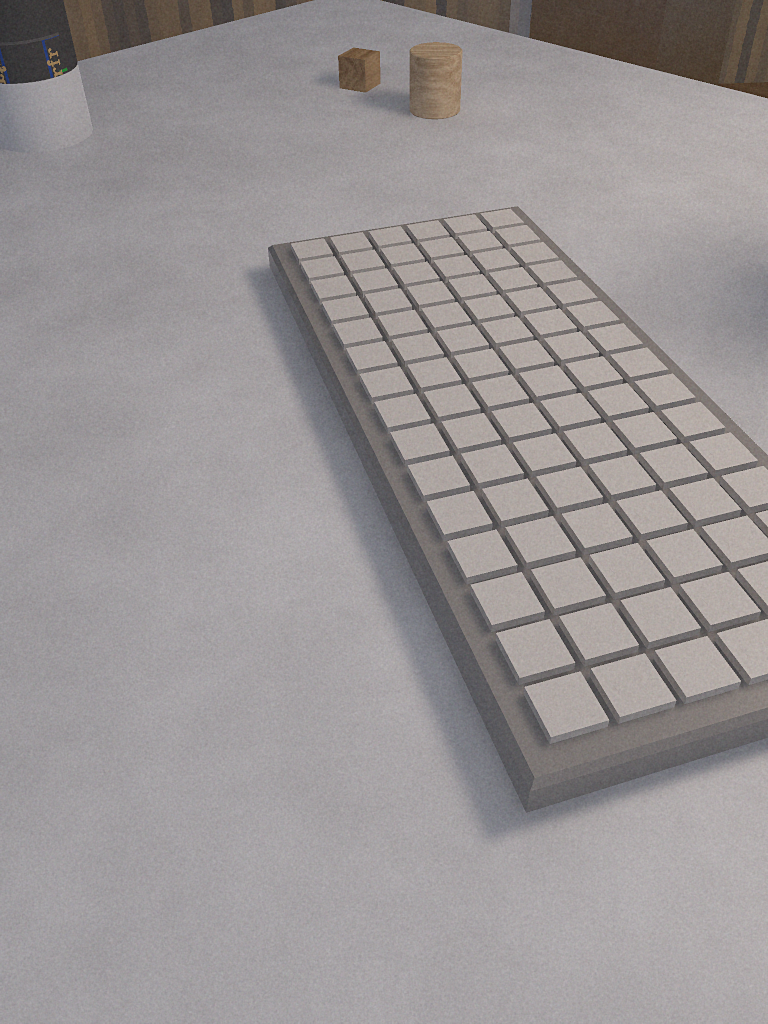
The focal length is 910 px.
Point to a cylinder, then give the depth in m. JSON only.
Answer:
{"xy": [435, 80], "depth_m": 0.568}

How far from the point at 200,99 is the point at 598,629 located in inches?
20.55

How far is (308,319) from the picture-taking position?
1.241 ft

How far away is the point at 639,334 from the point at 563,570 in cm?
14.2

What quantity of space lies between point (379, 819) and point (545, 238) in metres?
0.299

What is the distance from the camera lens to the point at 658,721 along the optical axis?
9.06 inches

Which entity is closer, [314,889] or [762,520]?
[314,889]

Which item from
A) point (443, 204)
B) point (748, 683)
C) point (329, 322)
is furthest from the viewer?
point (443, 204)

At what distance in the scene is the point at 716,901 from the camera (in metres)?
0.210

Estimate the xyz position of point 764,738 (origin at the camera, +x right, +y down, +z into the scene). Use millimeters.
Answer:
(101, 60, 240)

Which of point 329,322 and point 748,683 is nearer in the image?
point 748,683

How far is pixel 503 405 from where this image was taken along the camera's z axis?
1.074 feet

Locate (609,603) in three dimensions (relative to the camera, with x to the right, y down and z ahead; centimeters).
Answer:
(6.4, 2.6, 25.6)

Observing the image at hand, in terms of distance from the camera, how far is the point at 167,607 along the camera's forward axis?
28.0 centimetres

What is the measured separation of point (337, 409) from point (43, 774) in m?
0.171

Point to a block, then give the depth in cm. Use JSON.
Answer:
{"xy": [359, 69], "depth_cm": 61.7}

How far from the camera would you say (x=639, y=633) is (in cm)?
25.0

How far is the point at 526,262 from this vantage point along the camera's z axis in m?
0.405

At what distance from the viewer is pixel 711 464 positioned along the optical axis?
30.0 cm
